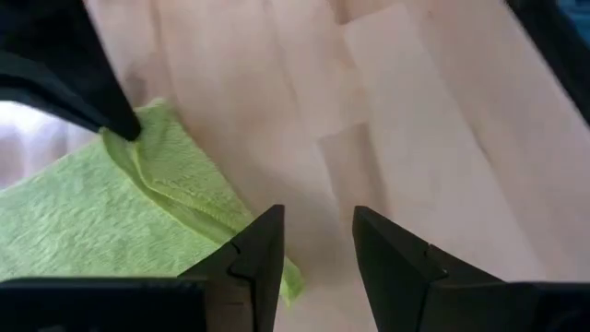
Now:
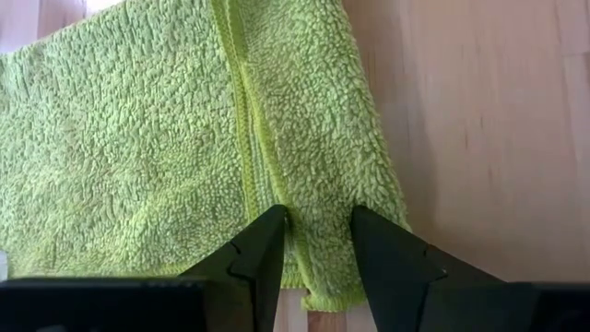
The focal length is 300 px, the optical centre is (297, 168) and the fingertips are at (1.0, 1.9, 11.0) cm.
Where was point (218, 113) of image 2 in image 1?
[129, 229]
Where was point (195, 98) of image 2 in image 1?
[110, 222]
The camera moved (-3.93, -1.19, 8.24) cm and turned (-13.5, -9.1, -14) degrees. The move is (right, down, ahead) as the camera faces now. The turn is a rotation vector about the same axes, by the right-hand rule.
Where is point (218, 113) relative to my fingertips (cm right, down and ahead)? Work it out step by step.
Match in image 1: (129, 229)
Lens distortion: small, but the parallax is too slight for a reliable depth
Depth ≈ 13.2 cm
Right of the camera = (x - centre x) × depth / focal length = (218 - 297) × 13.2 / 300 = -3.5 cm
Down from the camera = (y - centre y) × depth / focal length = (113 - 168) × 13.2 / 300 = -2.4 cm
Offset = (right, down, depth) - fingertips = (-3.5, -2.4, 13.2) - (1.0, 1.9, 11.0) = (-4.5, -4.3, 2.2) cm
If I closed now, would that point be between the fingertips? no
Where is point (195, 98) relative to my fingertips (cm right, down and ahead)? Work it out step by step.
Match in image 1: (110, 222)
Lens distortion: small, but the parallax is too slight for a reliable depth
Depth ≈ 13.5 cm
Right of the camera = (x - centre x) × depth / focal length = (195 - 297) × 13.5 / 300 = -4.6 cm
Down from the camera = (y - centre y) × depth / focal length = (98 - 168) × 13.5 / 300 = -3.1 cm
Offset = (right, down, depth) - fingertips = (-4.6, -3.1, 13.5) - (1.0, 1.9, 11.0) = (-5.6, -5.0, 2.5) cm
If I closed now, would that point be between the fingertips? no
